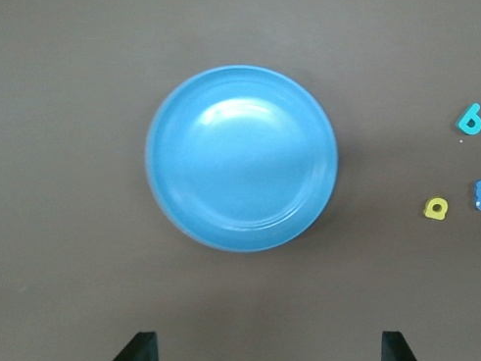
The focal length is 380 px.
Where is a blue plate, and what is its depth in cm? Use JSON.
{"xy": [243, 150], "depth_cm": 41.3}
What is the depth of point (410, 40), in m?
0.401
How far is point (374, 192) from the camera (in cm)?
43.9
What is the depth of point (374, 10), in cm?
39.2
